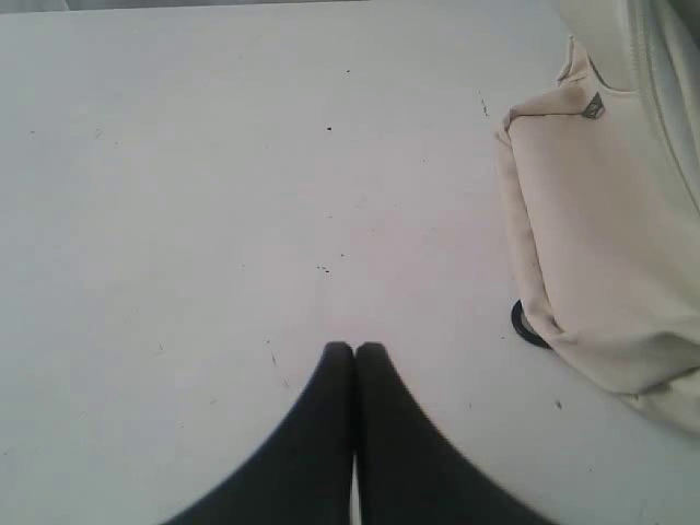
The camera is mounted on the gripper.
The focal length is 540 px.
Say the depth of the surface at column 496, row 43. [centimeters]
About 57.0cm.
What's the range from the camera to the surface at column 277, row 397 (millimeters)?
About 271mm.
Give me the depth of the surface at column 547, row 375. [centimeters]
About 27.5cm.
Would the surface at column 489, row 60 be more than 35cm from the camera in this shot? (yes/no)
Yes.
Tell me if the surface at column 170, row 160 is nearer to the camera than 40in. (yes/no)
Yes.
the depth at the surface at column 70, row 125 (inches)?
About 18.9in.
